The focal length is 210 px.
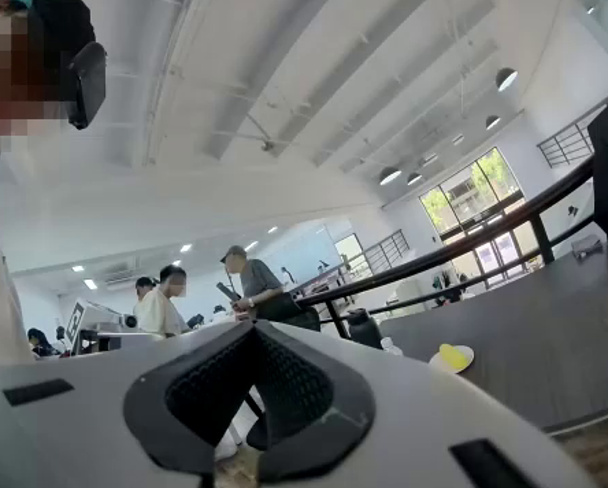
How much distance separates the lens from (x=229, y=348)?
3.37 inches

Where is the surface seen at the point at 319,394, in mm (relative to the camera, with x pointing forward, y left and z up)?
(70, -8, -56)

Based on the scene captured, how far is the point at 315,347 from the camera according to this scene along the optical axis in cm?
8.7

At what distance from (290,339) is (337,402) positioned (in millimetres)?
39

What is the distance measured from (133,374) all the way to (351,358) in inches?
3.22

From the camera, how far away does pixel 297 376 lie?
8.0cm

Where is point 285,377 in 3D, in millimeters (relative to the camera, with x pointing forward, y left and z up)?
(87, 6, -61)

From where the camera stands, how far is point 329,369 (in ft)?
0.240

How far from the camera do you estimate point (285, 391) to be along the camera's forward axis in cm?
8.6

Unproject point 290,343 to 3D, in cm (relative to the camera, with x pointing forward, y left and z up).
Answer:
(9.0, 0.5, -4.5)

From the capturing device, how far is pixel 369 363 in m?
0.076

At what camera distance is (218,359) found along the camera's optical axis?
0.079 m

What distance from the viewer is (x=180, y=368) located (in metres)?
0.062

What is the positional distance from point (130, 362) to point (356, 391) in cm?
8.3

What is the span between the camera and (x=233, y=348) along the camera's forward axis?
0.088 m
